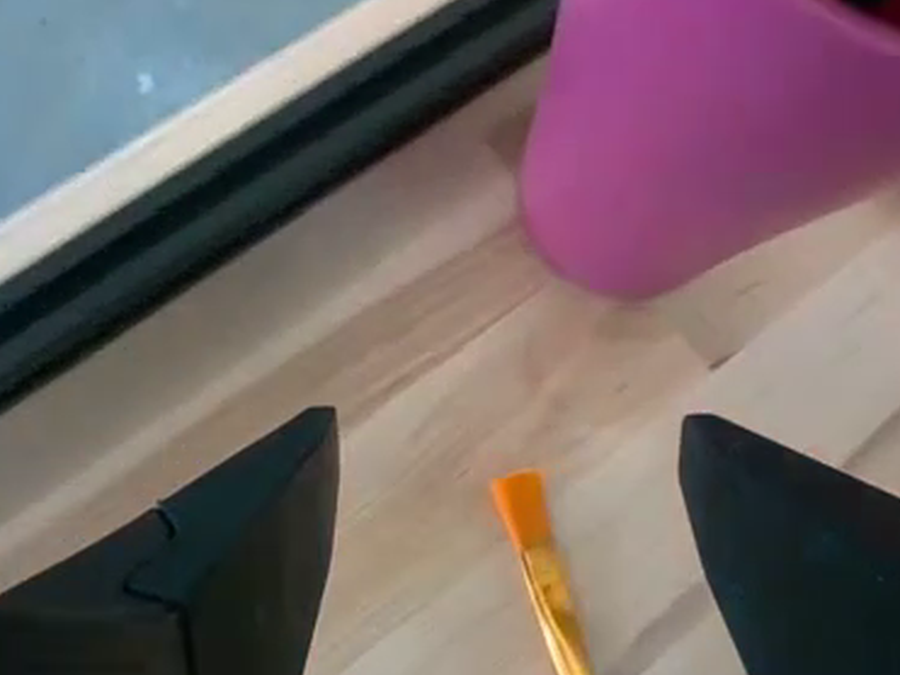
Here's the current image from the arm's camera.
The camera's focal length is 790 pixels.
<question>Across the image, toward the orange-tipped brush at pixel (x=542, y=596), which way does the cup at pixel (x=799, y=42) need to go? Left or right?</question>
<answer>left</answer>
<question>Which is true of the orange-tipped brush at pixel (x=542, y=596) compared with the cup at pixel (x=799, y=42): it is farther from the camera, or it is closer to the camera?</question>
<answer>farther</answer>
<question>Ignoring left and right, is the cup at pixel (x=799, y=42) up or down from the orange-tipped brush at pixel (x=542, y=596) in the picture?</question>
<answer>up</answer>
